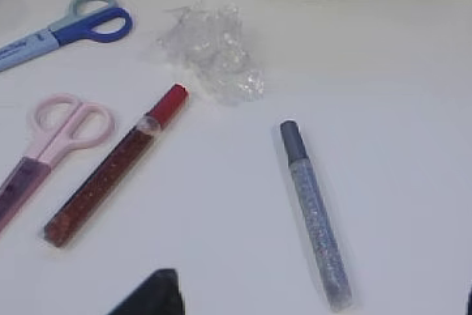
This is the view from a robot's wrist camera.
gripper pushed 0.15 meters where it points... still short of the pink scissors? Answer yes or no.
Yes

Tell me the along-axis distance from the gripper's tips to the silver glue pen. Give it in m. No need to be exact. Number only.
0.21

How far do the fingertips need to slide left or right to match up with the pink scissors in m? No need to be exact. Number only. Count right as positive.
-0.16

